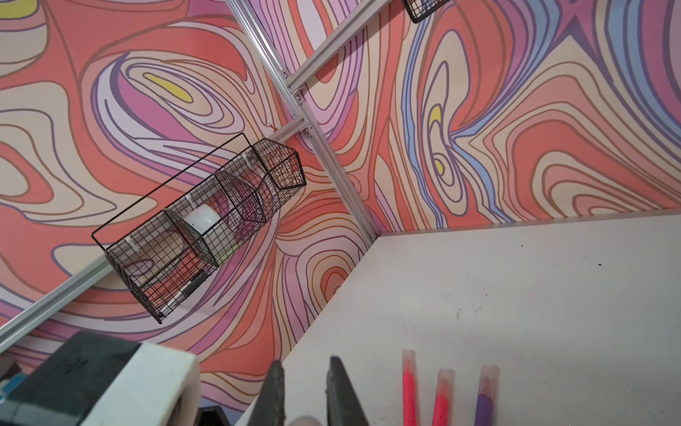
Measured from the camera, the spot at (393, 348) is 18.7 inches away.
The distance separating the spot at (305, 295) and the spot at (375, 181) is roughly 13.2 inches.
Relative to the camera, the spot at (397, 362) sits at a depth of 17.7 inches.
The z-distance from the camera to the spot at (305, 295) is 28.3 inches.
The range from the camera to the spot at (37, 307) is 14.9 inches.
